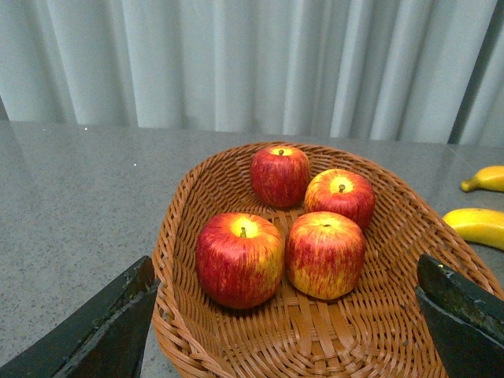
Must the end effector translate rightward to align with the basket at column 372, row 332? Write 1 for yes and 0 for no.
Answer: 1
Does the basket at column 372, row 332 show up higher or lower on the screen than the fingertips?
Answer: lower
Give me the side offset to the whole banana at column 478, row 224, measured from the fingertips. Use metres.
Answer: 0.240 metres to the right
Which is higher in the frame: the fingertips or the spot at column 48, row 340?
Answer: the fingertips
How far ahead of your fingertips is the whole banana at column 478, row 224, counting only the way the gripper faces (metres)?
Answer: 0.201 metres
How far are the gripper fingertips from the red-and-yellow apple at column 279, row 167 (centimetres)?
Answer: 24.4 centimetres
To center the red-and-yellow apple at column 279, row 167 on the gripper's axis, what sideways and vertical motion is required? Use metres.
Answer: 0.021 metres to the right and 0.076 metres down
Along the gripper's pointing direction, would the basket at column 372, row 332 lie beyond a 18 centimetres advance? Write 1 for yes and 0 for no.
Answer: 0
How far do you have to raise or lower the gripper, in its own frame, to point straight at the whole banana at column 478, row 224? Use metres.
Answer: 0.131 metres down
